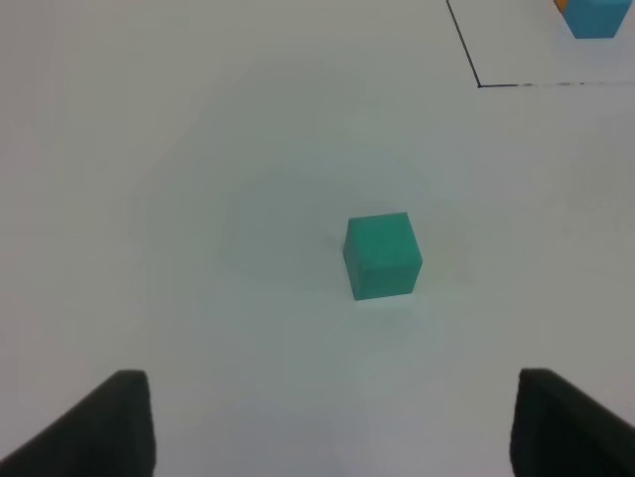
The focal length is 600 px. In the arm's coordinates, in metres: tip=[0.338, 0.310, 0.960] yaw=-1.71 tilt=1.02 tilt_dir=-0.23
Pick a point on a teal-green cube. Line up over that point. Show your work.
Teal-green cube: at (382, 255)
Where the gripper would land: below the image
Error right in the image ≈ 0.061 m
Error up in the image ≈ 0.160 m
Image right, in the arm's axes = (cos(yaw), sin(yaw)) = (cos(-1.71), sin(-1.71)) = (-0.139, -0.990)
Image up, in the arm's axes = (-sin(yaw), cos(yaw)) = (0.990, -0.139)
Move = error right × image right + error up × image up = 0.061 × (-0.139, -0.990) + 0.160 × (0.990, -0.139) = (0.150, -0.083) m
Target = tip + move = (0.338, 0.310) + (0.150, -0.083) = (0.488, 0.227) m
Length of the move = √(0.150² + (-0.083)²) = 0.171 m
Lined up already (within 0.02 m)? 0.171 ≥ 0.02, so no
